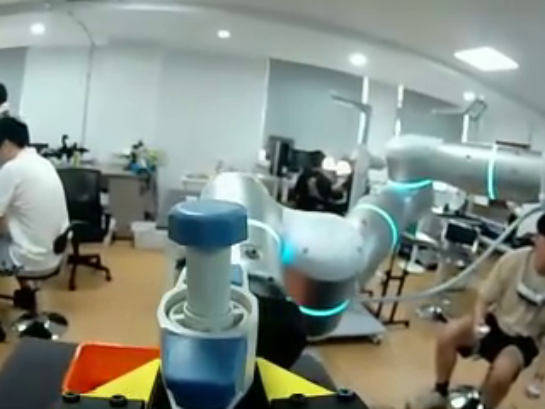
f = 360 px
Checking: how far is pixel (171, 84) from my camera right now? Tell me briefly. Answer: Pixel (171, 84) sits 487.6 centimetres from the camera.
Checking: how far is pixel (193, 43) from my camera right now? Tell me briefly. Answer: Pixel (193, 43) sits 462.6 centimetres from the camera.
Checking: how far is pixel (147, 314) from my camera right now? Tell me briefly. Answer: Pixel (147, 314) sits 230.1 centimetres from the camera.
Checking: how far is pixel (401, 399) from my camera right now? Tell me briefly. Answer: Pixel (401, 399) sits 175.0 centimetres from the camera.
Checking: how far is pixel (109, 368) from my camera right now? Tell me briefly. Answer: Pixel (109, 368) sits 56.5 centimetres from the camera.
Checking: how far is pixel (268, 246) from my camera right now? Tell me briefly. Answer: Pixel (268, 246) sits 38.6 centimetres from the camera.
